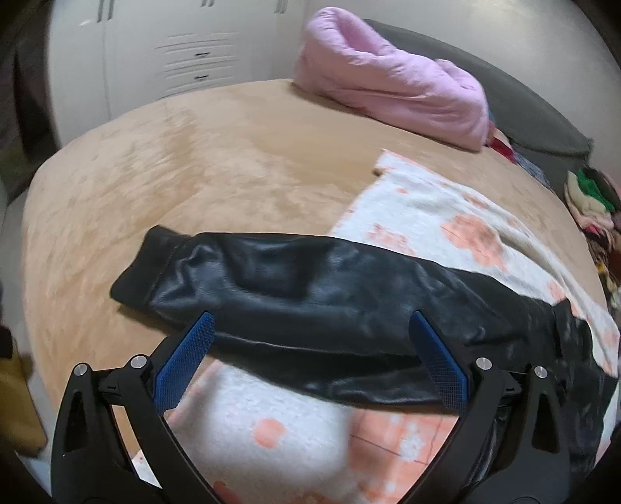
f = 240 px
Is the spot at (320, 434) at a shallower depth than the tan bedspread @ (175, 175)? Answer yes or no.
yes

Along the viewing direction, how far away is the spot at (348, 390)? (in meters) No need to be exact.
Roughly 0.16 meters from the viewpoint.

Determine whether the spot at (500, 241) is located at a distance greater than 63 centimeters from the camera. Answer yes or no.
no

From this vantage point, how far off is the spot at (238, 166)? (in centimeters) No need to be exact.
The camera is 36 centimeters from the spot at (238, 166).

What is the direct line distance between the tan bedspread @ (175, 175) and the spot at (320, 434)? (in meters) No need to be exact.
About 0.38 meters, straight-line.

